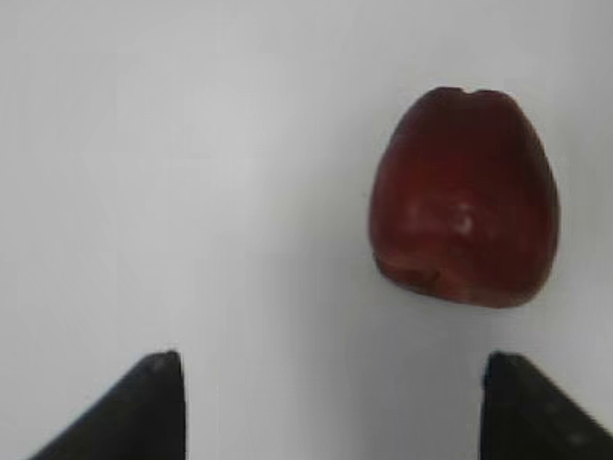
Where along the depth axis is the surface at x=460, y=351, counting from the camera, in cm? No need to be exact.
I'd say 34 centimetres.
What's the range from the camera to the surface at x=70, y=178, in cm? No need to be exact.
Approximately 34 centimetres.
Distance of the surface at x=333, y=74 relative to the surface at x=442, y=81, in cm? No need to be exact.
My estimate is 5 centimetres.
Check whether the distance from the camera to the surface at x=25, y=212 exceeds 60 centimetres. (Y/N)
N
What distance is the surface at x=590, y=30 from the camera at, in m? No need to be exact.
About 0.33 metres.
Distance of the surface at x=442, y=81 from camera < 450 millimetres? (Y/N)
Y
